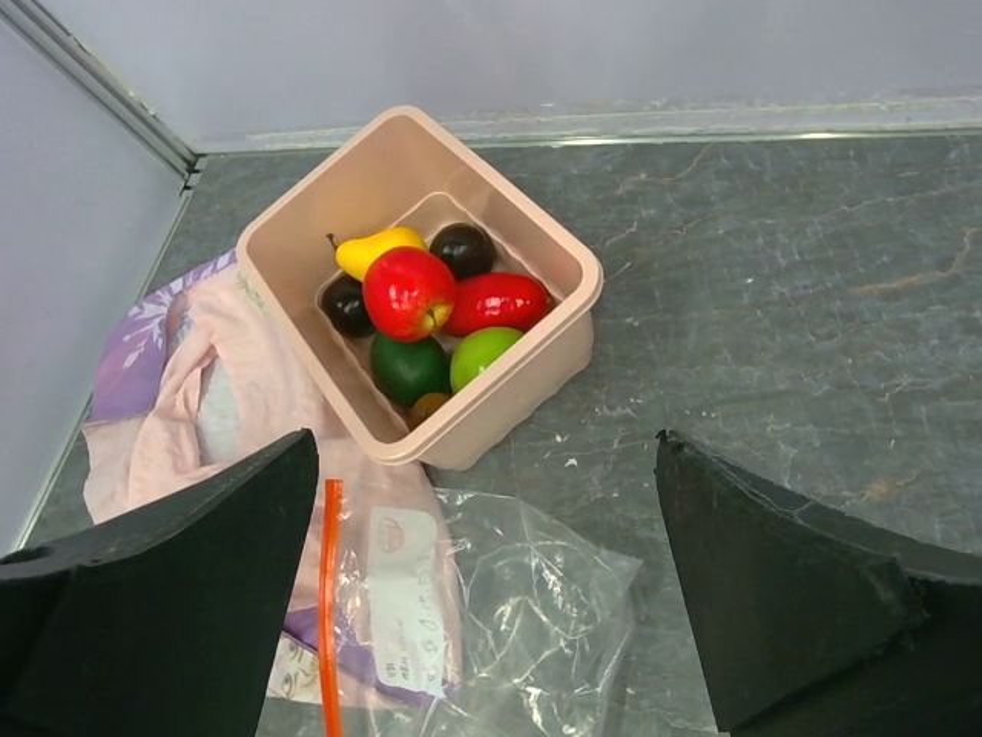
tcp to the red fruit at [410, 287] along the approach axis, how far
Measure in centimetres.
approx. 27.8 cm

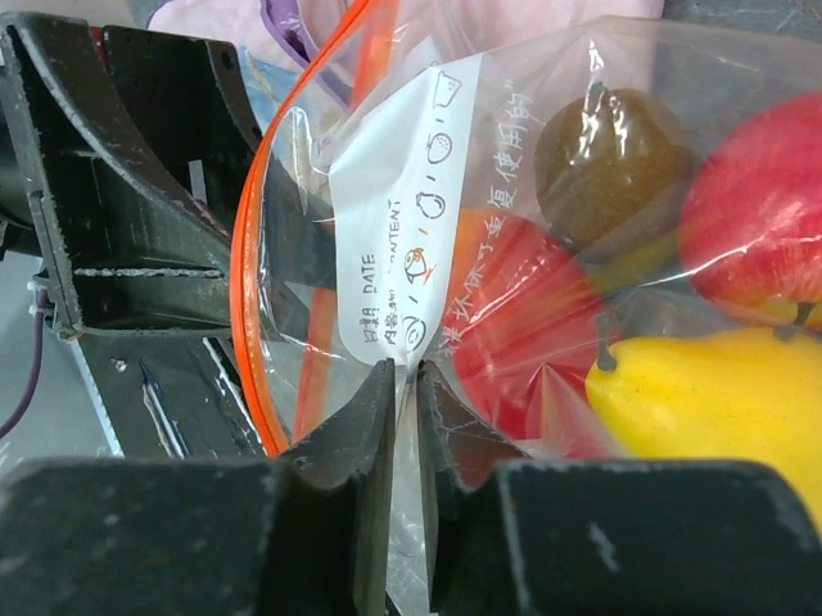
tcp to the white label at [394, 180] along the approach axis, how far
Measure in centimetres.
approx. 4.4 cm

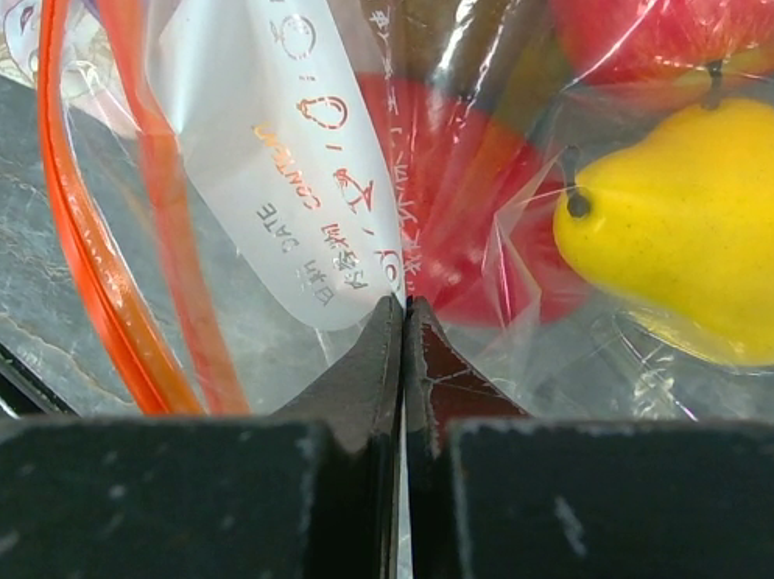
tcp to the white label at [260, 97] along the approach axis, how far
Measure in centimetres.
approx. 2.7 cm

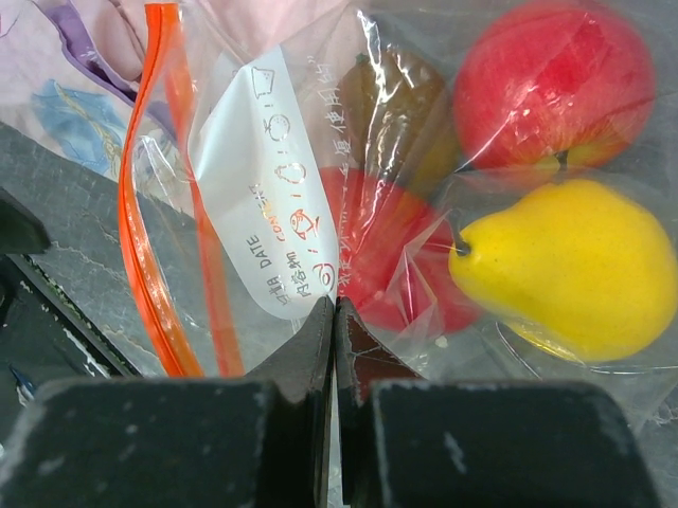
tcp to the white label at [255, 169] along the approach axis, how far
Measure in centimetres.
approx. 2.9 cm

